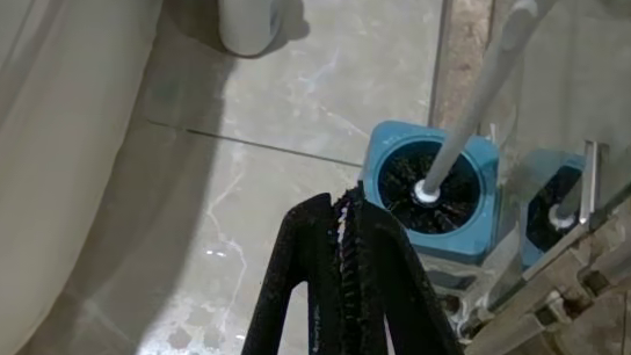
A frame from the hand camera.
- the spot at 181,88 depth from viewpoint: 79cm
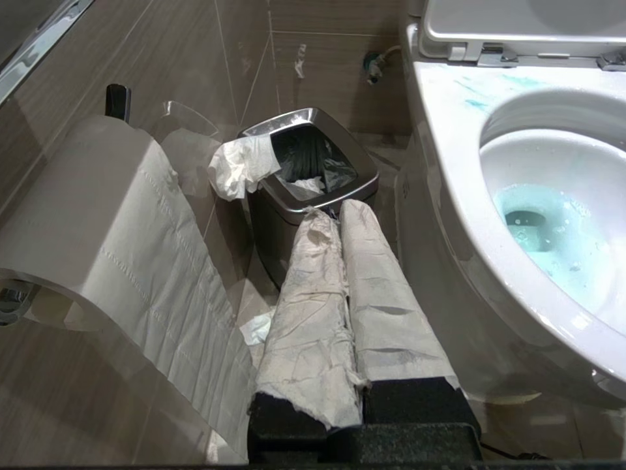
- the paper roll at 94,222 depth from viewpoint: 20cm
